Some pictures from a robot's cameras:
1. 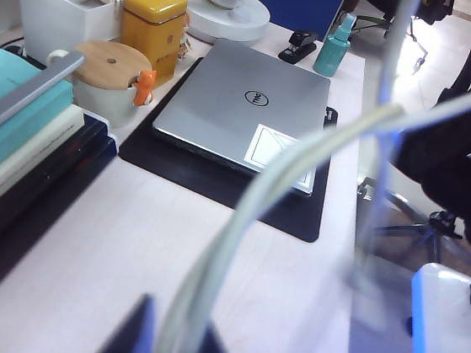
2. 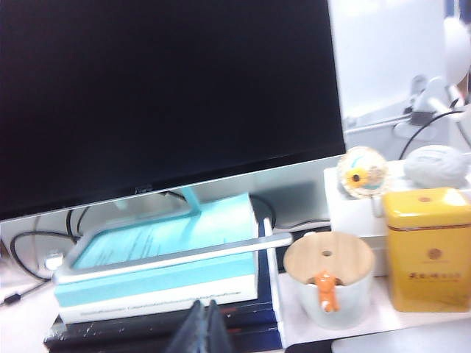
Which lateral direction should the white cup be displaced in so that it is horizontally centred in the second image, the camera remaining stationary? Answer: left
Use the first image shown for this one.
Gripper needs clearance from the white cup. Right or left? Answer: right
